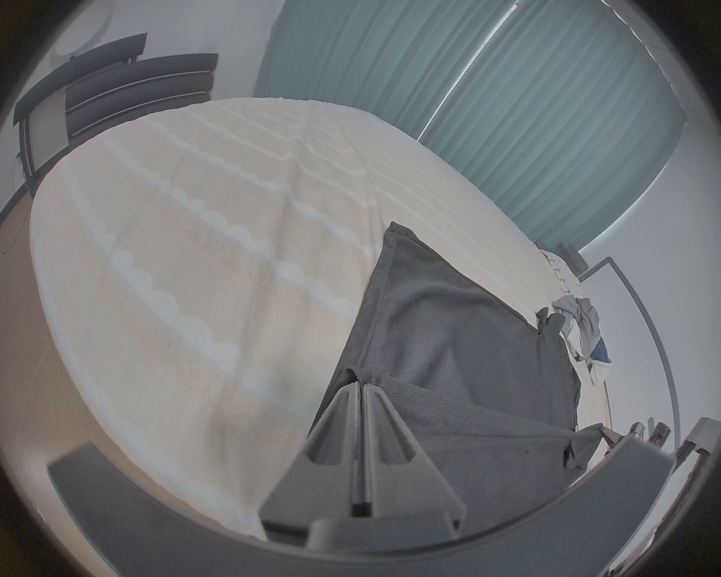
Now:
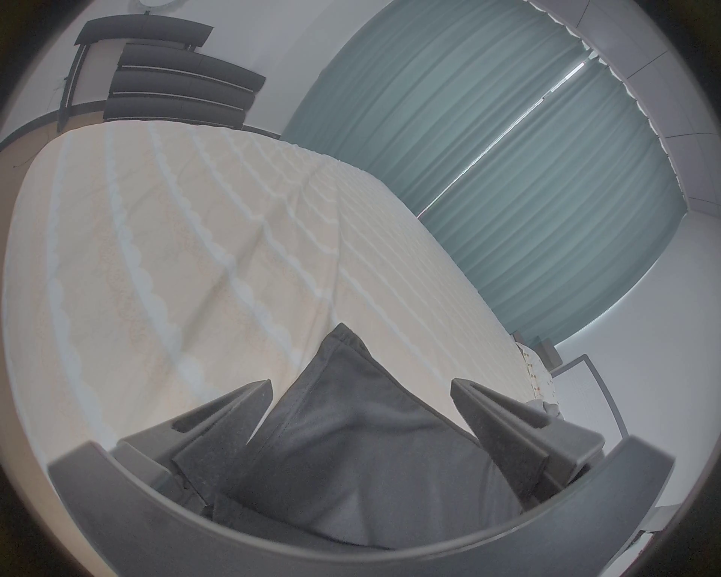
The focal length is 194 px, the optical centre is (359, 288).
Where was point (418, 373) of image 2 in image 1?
[463, 263]
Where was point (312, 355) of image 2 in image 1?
[379, 248]
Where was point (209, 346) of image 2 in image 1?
[297, 251]
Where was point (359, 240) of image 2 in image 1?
[377, 163]
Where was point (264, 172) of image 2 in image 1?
[270, 125]
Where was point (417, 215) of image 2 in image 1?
[417, 139]
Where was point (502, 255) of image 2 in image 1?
[511, 164]
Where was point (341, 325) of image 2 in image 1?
[393, 223]
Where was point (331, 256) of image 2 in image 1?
[361, 176]
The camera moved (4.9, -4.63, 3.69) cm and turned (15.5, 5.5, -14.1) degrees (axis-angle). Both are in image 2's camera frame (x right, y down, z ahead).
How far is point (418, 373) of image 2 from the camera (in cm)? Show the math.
Same point in image 1: (463, 263)
Lens distortion: too large to triangulate
Depth: about 26.4 cm
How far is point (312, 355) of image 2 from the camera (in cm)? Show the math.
Same point in image 1: (379, 248)
Lens distortion: small
With the camera's turn undone = (379, 248) rotated by (-15.5, -5.5, 14.1) degrees = (363, 304)
Parallax in x = 363 - 312 = 51 px
Pixels from centre = 363 - 359 = 4 px
Depth = (focal length * move right - pixels from centre * move ahead) / parallax = (194 * 4.9 - 4 * 3.69) / 51 = (950.6 - 14.76) / 51 = 935.84 / 51 = 18.3 cm
